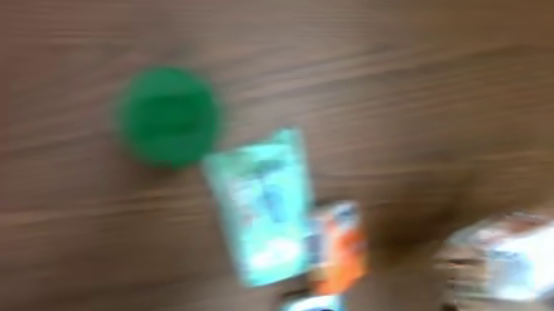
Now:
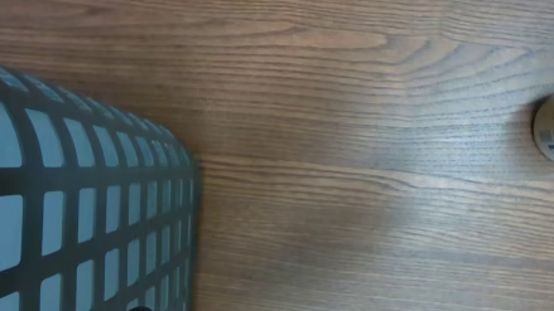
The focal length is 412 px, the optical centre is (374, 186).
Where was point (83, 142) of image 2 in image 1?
out of view
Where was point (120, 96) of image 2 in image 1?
out of view
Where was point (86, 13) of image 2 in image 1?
out of view
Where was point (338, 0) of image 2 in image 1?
out of view
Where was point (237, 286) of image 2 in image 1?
out of view
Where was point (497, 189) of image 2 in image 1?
[112, 209]
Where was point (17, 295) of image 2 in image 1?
out of view
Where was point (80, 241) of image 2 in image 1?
out of view
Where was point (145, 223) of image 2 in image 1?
out of view
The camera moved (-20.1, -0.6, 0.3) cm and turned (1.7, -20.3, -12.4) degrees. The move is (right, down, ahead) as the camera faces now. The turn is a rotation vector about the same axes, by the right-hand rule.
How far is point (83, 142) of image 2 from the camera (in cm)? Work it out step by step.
Same point in image 1: out of view, so can't triangulate
Depth by eye ~ 19.1 cm
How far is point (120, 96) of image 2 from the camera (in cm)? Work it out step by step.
Same point in image 1: out of view, so can't triangulate
Depth by eye ~ 37.5 cm
